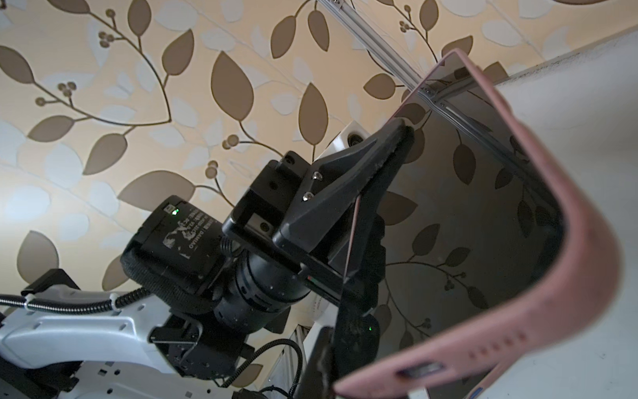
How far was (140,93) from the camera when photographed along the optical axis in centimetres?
65.3

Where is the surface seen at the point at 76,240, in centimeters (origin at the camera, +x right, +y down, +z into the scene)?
(-52.7, 8.2, 65.9)

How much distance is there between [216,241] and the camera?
21.1 cm

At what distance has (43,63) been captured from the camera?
2.037 feet

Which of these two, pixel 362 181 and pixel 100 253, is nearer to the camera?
pixel 362 181

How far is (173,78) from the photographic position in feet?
2.17

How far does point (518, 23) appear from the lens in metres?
0.42

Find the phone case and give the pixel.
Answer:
[585, 272]

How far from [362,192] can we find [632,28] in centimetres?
51.5

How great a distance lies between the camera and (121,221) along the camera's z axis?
2.195 feet

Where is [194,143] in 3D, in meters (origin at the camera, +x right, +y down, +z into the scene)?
(-0.295, -0.130, 0.680)

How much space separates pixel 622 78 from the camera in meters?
0.28

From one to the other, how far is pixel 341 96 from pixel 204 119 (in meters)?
0.35

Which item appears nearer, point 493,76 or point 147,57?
point 493,76

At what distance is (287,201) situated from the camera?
0.17 meters

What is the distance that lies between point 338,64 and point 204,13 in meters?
0.34

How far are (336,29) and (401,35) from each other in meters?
0.18

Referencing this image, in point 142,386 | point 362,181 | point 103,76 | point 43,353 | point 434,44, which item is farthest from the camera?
point 103,76
